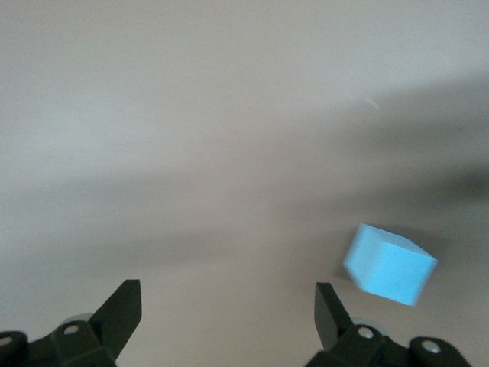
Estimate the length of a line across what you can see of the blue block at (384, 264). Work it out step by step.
Actual span ~ 8.9 cm
Edge pixels: (349, 250), (425, 281)
Apparent span = sqrt((425 - 349)**2 + (281 - 250)**2) = 82 px
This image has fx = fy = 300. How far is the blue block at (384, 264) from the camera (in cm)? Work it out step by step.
Distance = focal length * actual span / apparent span = 300 * 8.9 / 82 = 32.6 cm
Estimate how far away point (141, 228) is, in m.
0.373
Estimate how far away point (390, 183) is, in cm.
34.8
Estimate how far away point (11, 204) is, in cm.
37.5
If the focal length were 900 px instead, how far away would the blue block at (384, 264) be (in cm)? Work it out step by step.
Distance = focal length * actual span / apparent span = 900 * 8.9 / 82 = 97.7 cm
